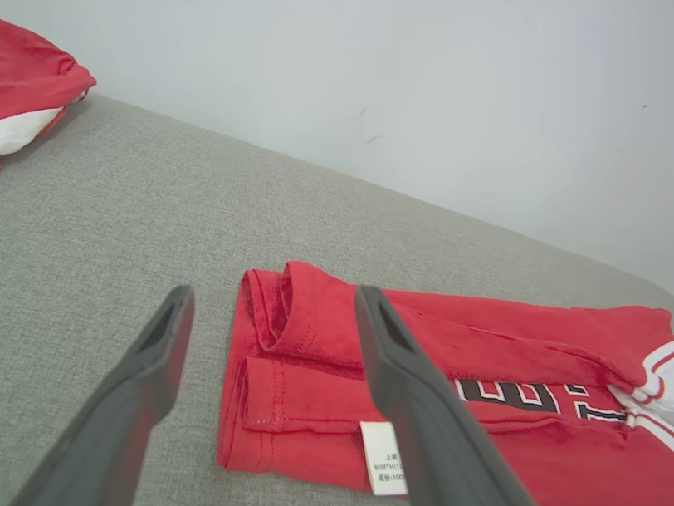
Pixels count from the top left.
What depth would a depth sensor at the camera report for the surface at (261, 502)?
Answer:
16 cm or so.
Of the surface at (154, 210) and the surface at (467, 36), which sits deeper in the scene?
Answer:
Looks like the surface at (467, 36).
How far is the surface at (16, 29) from me, looking through this camera?
Answer:
Looks like 28 cm.
Which one is more distant from the lens: the surface at (25, 452) or the surface at (632, 55)?
Answer:
That would be the surface at (632, 55).
Give me the range from the camera to the surface at (248, 184).
Answer:
The surface at (248, 184) sits about 33 cm away.
